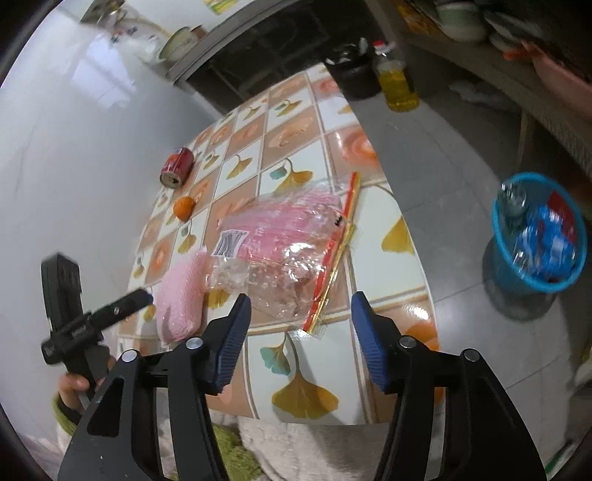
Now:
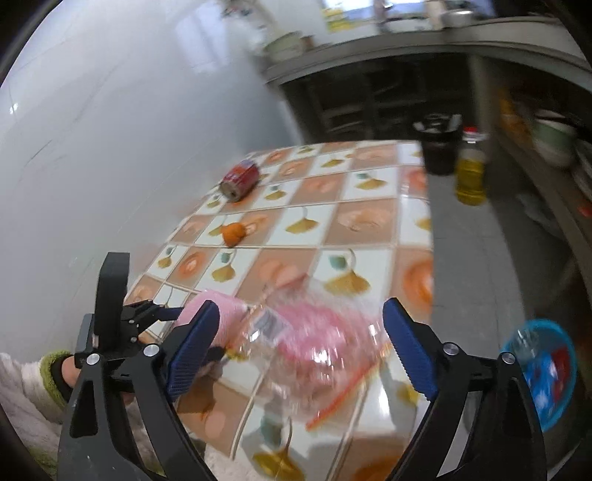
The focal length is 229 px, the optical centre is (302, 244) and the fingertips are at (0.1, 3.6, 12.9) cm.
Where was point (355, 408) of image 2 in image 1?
[346, 282]
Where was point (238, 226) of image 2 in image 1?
[185, 199]
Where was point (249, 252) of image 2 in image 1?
[202, 213]
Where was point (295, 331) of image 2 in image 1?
[251, 233]
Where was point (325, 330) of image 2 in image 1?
[281, 219]
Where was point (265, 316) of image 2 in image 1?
[222, 239]
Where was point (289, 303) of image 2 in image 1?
[240, 217]
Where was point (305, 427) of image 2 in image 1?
[304, 331]
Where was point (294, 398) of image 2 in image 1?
[279, 306]
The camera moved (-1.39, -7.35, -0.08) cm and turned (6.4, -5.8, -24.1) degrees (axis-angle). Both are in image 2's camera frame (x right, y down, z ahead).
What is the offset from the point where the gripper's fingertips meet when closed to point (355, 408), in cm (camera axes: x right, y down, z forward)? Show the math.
In image 1: (346, 282)
Lens distortion: too large to triangulate
Depth by eye: about 13.9 cm
Right of the camera: about 4.0 cm
Down from the camera: about 12.6 cm
Offset = (right, down, depth) - fingertips = (4.0, 12.6, 13.9) - (0.1, 3.6, 12.9) = (3.9, 9.0, 1.0) cm
Between the fingers? no
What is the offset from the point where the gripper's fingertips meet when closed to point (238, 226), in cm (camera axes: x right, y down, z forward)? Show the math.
In image 1: (185, 199)
Lens distortion: too large to triangulate
Depth by eye: about 36.7 cm
Right of the camera: about -10.7 cm
Down from the camera: about -2.9 cm
Offset = (right, down, depth) - fingertips = (-10.7, -2.9, 36.7) - (0.1, 3.6, 12.9) = (-10.8, -6.5, 23.8) cm
Between the fingers? no
